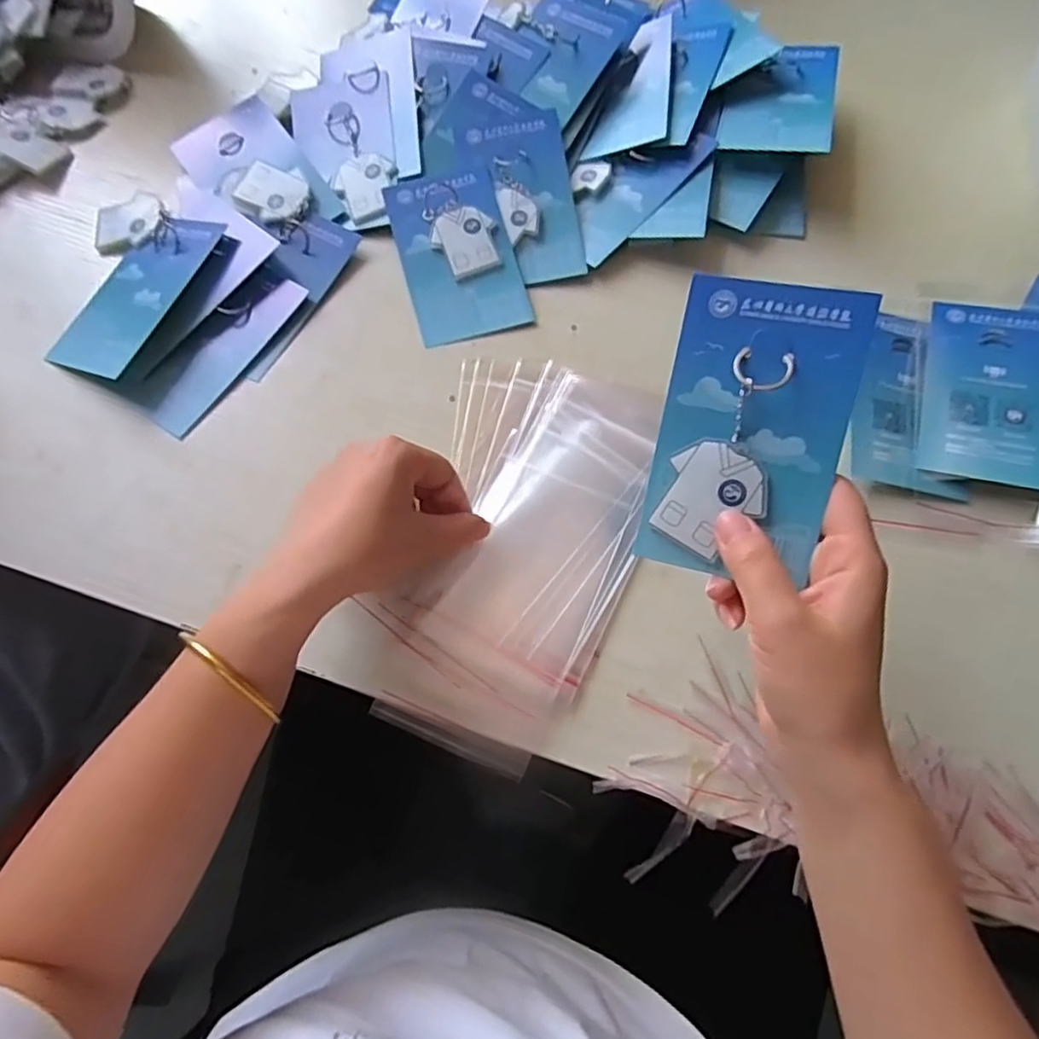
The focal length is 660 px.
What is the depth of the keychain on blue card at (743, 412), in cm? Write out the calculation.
Endpoints: (783, 283), (719, 574)
True span ~ 13.7 cm
Span in the image = sqrt((783 - 719)**2 + (574 - 283)**2) = 298 px
Distance = focal length * true span / span in the image = 660 * 13.7 / 298 = 30.3 cm
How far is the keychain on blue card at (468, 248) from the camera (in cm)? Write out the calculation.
Endpoints: (424, 177), (471, 339)
True span ~ 12.1 cm
Span in the image = sqrt((471 - 424)**2 + (339 - 177)**2) = 169 px
Distance = focal length * true span / span in the image = 660 * 12.1 / 169 = 47.3 cm
